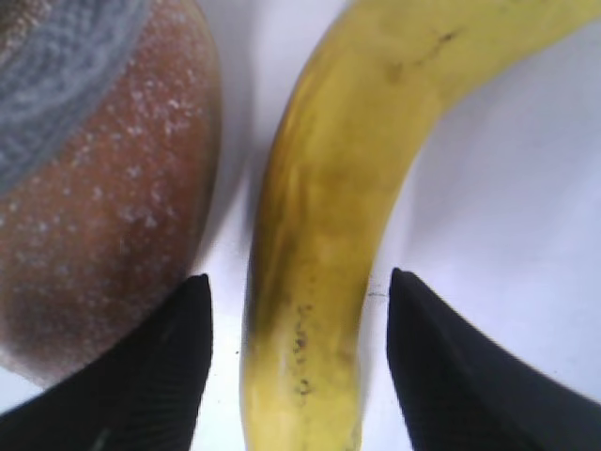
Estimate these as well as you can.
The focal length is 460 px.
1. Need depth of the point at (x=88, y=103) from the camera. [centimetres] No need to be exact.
9 centimetres
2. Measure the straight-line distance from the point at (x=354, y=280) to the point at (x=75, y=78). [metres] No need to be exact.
0.07 metres
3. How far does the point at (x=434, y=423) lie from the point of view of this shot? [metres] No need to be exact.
0.09 metres
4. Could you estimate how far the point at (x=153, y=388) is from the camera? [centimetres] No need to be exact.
8 centimetres
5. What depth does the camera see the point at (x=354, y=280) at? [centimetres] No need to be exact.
11 centimetres
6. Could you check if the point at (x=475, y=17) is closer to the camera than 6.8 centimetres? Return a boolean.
false
